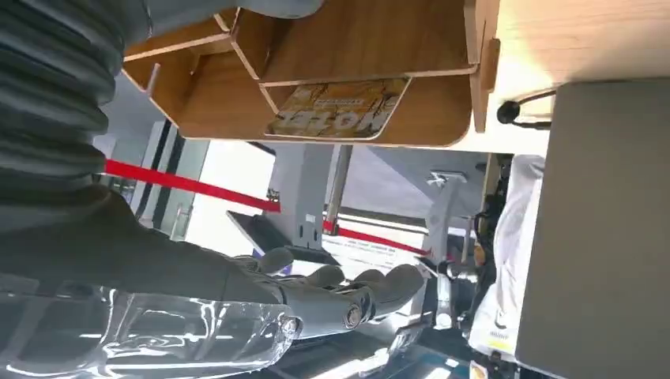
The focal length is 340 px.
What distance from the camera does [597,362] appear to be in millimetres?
193

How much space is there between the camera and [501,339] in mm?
1776

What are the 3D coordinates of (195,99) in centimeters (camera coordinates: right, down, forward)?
(-10.0, -6.7, 24.4)

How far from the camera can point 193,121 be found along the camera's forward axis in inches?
9.23

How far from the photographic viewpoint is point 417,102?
161 millimetres

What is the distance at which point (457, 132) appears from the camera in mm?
147

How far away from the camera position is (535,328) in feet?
0.700

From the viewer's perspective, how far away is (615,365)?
0.622ft

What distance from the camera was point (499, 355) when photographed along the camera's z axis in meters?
1.814

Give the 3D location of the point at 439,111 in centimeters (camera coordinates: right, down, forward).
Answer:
(4.7, -3.6, 15.4)

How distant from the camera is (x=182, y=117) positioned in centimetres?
24.3
